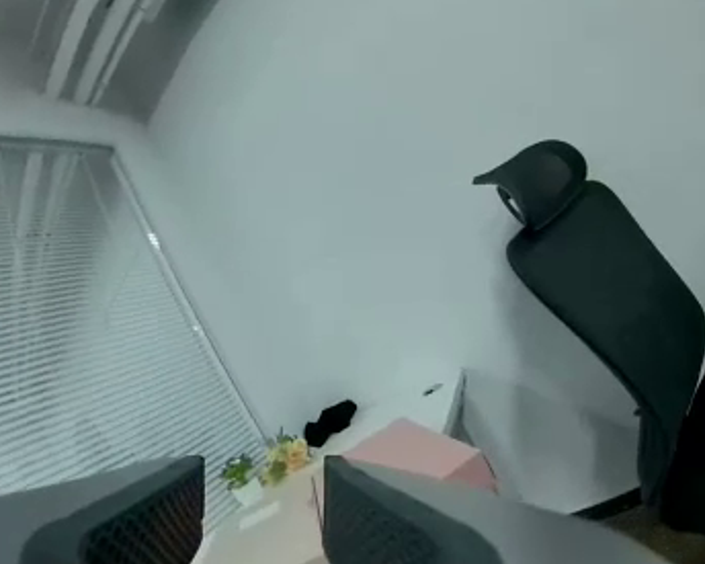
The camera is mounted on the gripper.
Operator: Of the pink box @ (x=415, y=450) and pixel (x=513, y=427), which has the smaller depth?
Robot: The pink box @ (x=415, y=450)
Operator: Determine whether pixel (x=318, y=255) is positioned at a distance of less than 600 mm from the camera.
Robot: Nope
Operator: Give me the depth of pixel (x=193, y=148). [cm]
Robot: 134.1 cm
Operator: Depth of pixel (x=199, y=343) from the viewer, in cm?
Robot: 102.6 cm
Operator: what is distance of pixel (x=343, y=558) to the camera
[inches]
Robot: 3.5 in
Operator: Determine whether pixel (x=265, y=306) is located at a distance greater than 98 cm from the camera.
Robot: Yep
